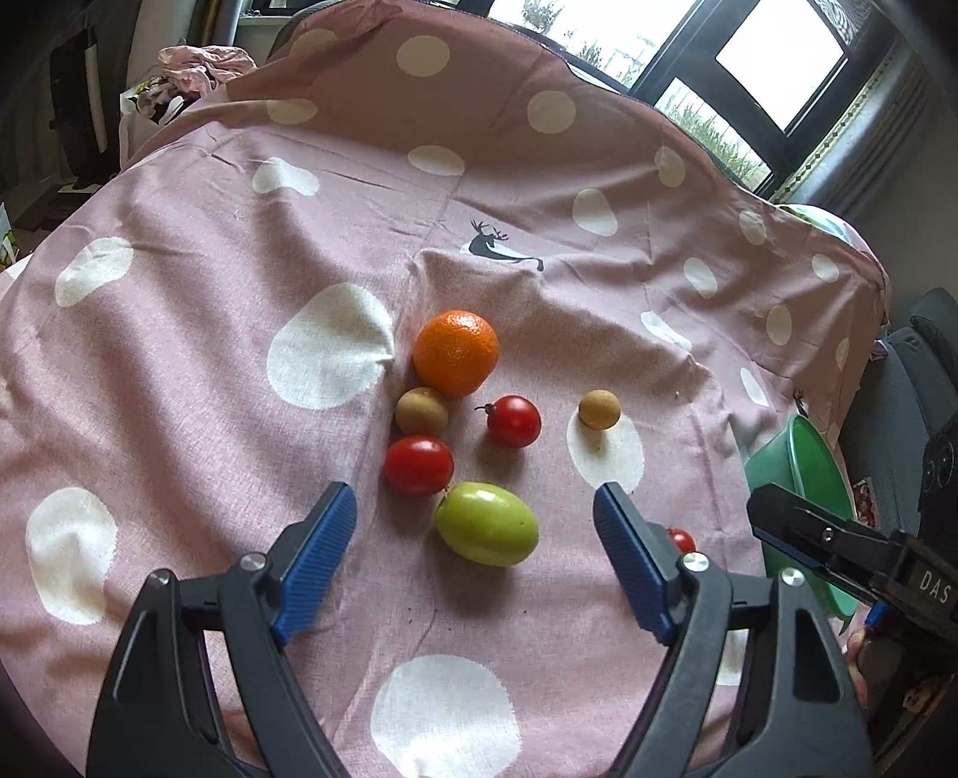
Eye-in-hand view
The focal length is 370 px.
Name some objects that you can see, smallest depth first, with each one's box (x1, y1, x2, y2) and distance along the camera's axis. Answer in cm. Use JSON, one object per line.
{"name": "green jujube fruit", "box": [434, 482, 539, 567], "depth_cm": 14.0}
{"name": "red cherry tomato", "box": [384, 435, 454, 496], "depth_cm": 15.2}
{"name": "orange fruit", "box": [413, 310, 499, 399], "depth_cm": 17.6}
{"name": "red cherry tomato", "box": [667, 528, 696, 554], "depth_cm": 18.4}
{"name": "red cherry tomato", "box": [476, 395, 541, 448], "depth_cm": 18.7}

